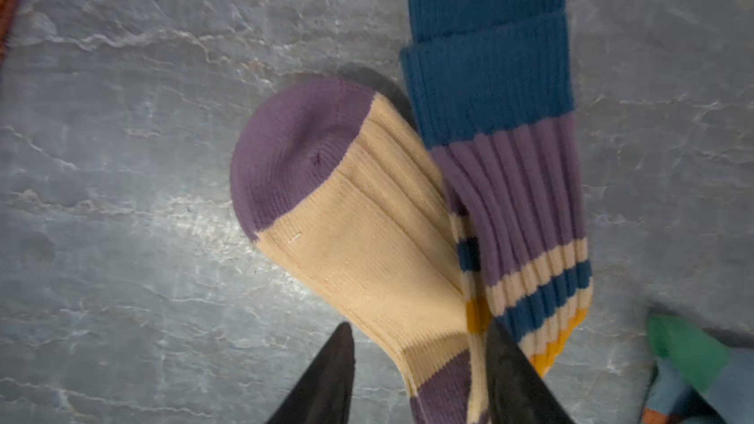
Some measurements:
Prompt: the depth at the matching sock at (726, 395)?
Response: 147 mm

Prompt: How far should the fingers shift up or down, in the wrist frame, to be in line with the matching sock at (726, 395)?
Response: Down: 69 mm

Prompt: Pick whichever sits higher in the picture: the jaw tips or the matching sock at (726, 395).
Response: The jaw tips

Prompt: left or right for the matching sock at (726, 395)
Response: Right

